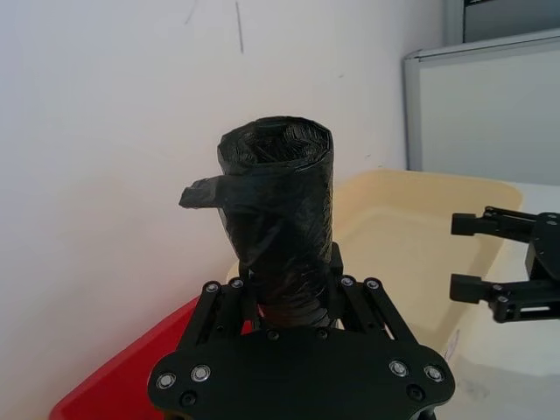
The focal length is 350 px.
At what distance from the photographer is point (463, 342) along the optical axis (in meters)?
0.329

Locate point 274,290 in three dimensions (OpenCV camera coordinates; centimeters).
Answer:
(-0.2, 3.2, 14.0)

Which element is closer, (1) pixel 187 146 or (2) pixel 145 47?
(2) pixel 145 47

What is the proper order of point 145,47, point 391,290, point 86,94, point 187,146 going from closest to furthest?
point 86,94
point 145,47
point 187,146
point 391,290

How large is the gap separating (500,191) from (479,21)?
2.678 feet

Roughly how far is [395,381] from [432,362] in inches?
0.56

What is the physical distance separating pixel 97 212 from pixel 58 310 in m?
0.095

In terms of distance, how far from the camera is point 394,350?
0.103 meters

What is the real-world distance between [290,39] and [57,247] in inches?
15.48

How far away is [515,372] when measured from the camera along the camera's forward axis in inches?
12.44

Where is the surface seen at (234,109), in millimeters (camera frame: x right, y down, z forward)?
(-55, -127, 429)

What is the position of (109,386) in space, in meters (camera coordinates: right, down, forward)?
(-0.155, 0.161, 0.313)

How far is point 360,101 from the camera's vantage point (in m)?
0.676

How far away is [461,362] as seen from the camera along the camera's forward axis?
0.332m

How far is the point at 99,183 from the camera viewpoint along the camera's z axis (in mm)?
319

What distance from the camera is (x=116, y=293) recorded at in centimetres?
34.9

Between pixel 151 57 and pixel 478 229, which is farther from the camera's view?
pixel 151 57

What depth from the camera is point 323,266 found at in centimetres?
14.1

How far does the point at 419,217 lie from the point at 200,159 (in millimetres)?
387

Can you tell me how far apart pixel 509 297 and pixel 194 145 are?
12.84 inches

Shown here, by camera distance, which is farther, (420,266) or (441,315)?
(420,266)

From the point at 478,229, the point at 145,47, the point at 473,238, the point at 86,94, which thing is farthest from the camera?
the point at 473,238

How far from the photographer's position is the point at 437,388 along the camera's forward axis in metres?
0.091
